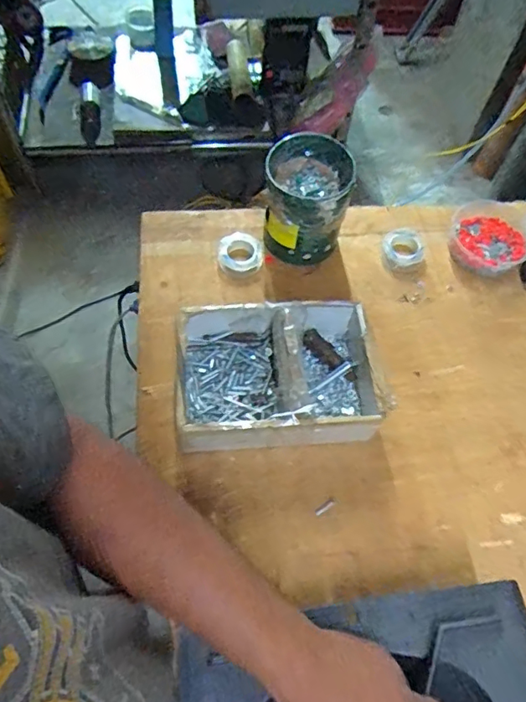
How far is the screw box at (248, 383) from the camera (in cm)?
60.3
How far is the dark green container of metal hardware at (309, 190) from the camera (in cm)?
70.3
